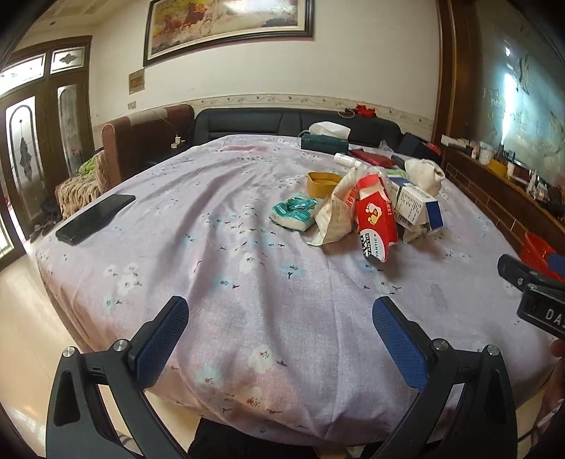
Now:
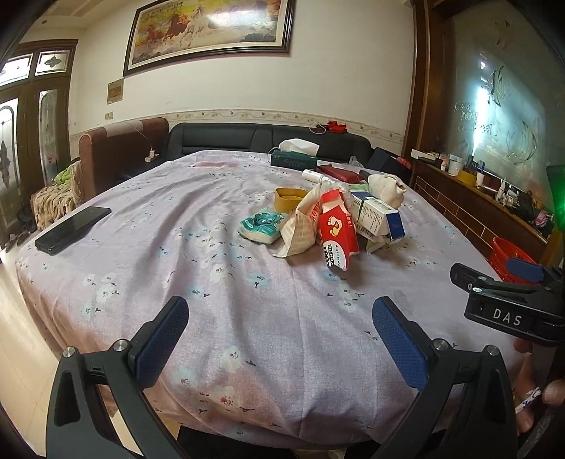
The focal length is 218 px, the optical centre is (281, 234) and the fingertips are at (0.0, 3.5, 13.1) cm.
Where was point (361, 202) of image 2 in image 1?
[398, 188]
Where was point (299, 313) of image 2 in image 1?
[334, 308]
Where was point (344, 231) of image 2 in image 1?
[383, 219]
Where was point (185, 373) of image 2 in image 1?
[209, 372]
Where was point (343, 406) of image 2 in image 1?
[375, 410]
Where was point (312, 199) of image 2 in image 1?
[348, 184]
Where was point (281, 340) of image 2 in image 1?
[315, 338]
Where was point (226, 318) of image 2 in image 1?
[257, 313]
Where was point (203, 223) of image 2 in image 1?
[232, 208]
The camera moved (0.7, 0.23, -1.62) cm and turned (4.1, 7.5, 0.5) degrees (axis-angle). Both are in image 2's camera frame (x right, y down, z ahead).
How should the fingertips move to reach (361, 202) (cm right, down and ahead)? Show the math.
Same point in image 1: (398, 188)
Lens distortion: too large to triangulate
Depth ≈ 28.3 cm
Right of the camera ≈ 11.0 cm
Down from the camera ≈ -4.5 cm
Offset = (right, down, depth) − fingertips = (11.0, -4.5, 28.3) − (0.0, 3.5, 13.1) = (11.0, -8.0, 15.2) cm
Between the fingers? no
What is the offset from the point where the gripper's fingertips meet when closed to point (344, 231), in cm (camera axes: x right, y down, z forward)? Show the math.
Same point in image 1: (383, 219)
Lens distortion: small
Without the rotation = (383, 219) rotated by (-4.1, -7.5, -0.5) degrees = (350, 234)
Parallax in x = 350 − 344 = 6 px, too small to triangulate
Depth ≈ 22.4 cm
Right of the camera ≈ 6.7 cm
Down from the camera ≈ -0.3 cm
Offset = (right, down, depth) − fingertips = (6.7, -0.3, 22.4) − (0.0, 3.5, 13.1) = (6.7, -3.8, 9.3) cm
Between the fingers? no
